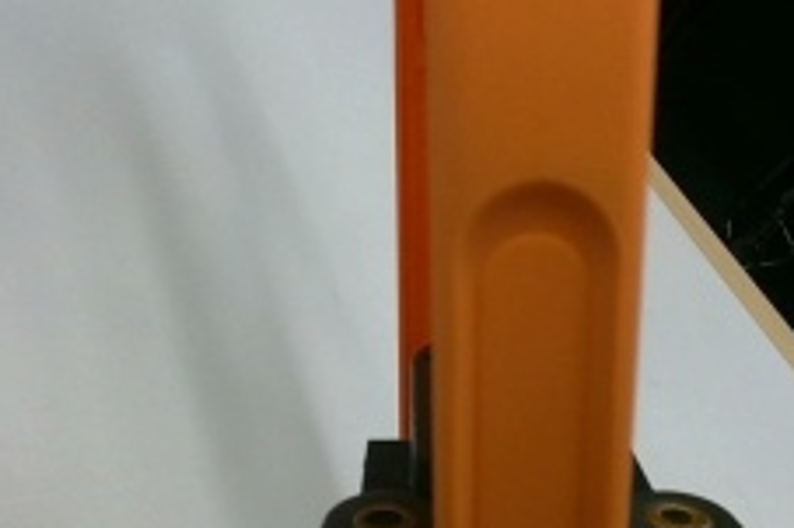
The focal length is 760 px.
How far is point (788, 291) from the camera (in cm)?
195.4
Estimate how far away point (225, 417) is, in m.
0.22
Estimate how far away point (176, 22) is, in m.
0.34
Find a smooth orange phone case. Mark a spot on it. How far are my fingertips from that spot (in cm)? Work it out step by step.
Where the fingertips would meet: pixel (485, 399), depth ≈ 11.2 cm
Smooth orange phone case: pixel (543, 5), depth ≈ 4.3 cm
Ahead = object depth − fingertip depth = 4.3 − 11.2 = -6.9 cm
Right of the fingertips ≈ -0.2 cm
Down from the fingertips ≈ -2.6 cm
Straight-line distance = √(ahead² + right² + down²) = √((-6.9)² + (-0.2)² + (-2.6)²) = 7.4 cm
